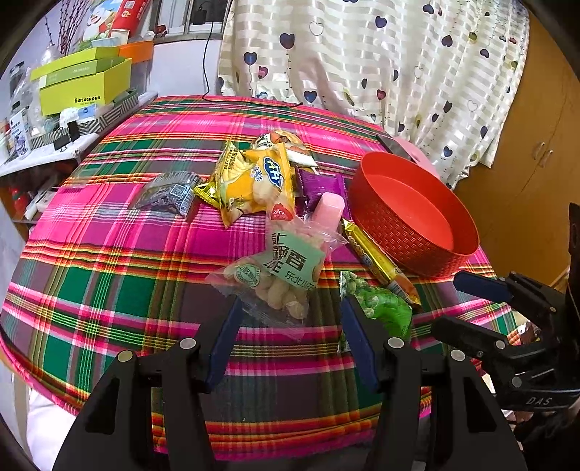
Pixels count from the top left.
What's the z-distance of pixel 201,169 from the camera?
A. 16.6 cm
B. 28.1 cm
B. 28.1 cm
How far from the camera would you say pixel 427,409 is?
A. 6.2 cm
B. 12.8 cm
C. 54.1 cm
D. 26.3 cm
B. 12.8 cm
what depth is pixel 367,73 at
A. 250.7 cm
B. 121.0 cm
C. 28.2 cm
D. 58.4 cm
D. 58.4 cm
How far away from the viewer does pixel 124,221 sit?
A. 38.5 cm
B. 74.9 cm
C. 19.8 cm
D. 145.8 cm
C. 19.8 cm
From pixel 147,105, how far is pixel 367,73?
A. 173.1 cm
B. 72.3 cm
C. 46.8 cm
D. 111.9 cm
B. 72.3 cm
